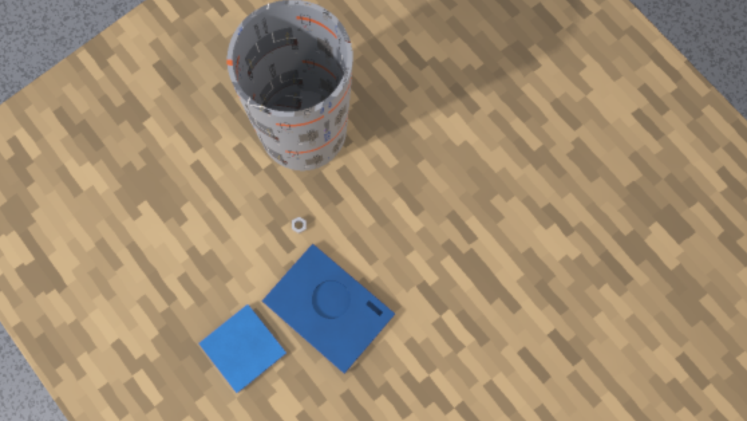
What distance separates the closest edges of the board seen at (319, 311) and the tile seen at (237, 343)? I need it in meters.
0.01
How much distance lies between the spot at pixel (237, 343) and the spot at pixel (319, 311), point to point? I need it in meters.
0.08
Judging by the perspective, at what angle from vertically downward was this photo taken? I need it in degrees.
14
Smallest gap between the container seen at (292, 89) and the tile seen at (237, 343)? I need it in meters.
0.13
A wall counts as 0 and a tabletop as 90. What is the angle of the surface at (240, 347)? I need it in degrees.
90
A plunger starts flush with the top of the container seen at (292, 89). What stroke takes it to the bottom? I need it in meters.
0.15
